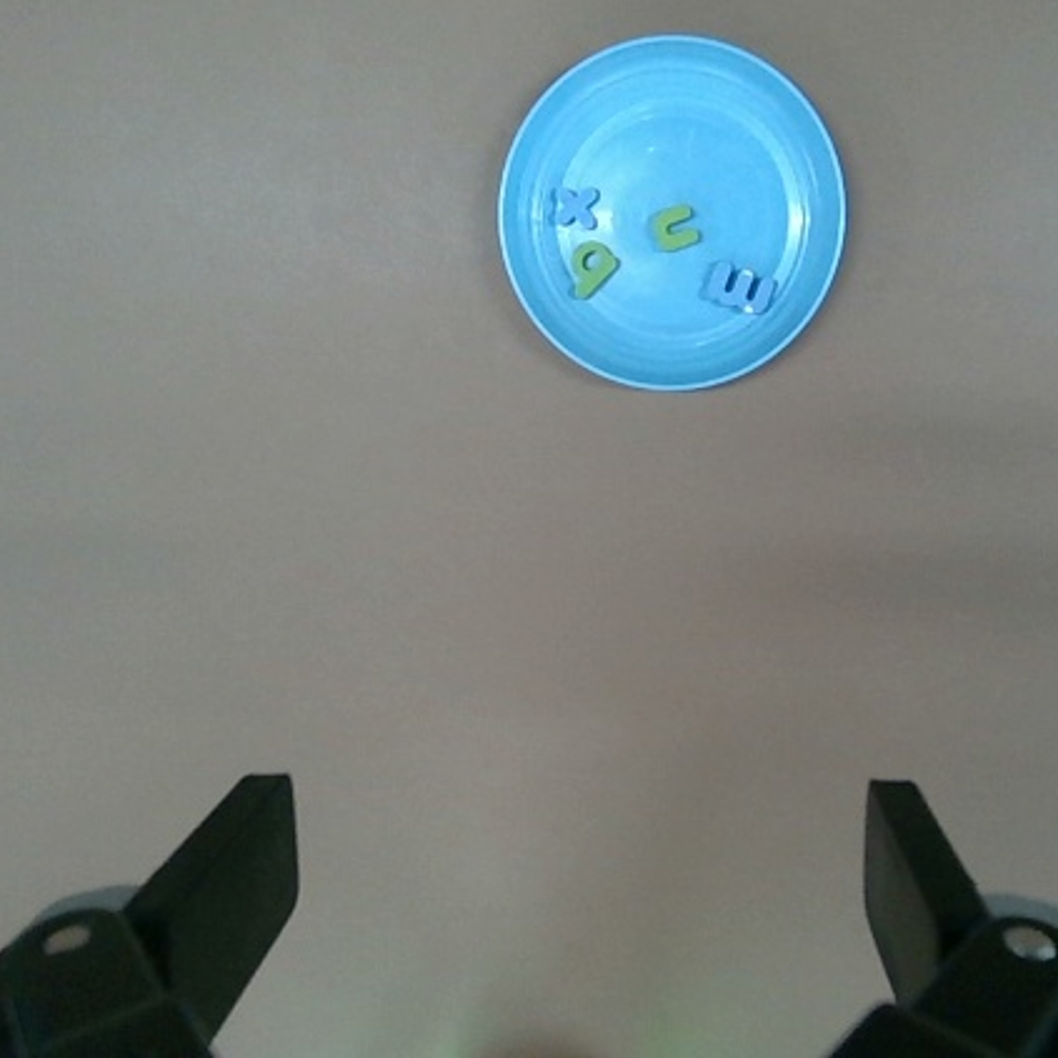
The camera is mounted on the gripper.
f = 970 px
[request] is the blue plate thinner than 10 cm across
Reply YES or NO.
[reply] NO
